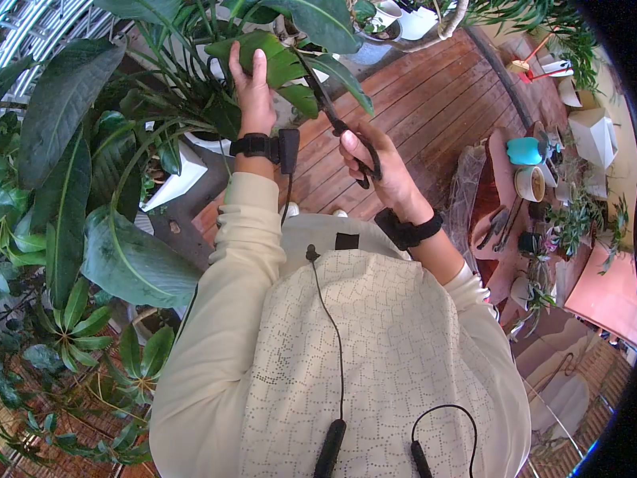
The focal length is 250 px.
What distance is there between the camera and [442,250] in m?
0.30

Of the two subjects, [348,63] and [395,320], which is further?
[348,63]

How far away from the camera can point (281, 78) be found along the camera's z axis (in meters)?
0.29

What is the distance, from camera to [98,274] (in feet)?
0.86

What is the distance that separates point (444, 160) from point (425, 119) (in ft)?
0.93

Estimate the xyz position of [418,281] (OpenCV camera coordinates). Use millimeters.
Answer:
(141, 58, 319)

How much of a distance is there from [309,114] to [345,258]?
0.642 feet

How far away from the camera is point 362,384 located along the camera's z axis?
18.1 cm

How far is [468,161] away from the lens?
48.69 inches

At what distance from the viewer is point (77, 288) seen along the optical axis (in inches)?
16.15

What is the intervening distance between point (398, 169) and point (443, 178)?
1353 mm

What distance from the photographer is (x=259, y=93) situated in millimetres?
296

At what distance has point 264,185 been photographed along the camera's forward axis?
1.060 ft

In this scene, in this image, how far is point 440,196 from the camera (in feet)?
4.59

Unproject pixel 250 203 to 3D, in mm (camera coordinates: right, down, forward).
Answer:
(-88, -46, 307)

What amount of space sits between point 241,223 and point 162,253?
0.11 m

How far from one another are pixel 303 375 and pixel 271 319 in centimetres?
6.6

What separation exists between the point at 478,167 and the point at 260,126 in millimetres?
1344

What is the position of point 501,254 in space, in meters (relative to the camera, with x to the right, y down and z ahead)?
(0.982, 0.077, 1.026)
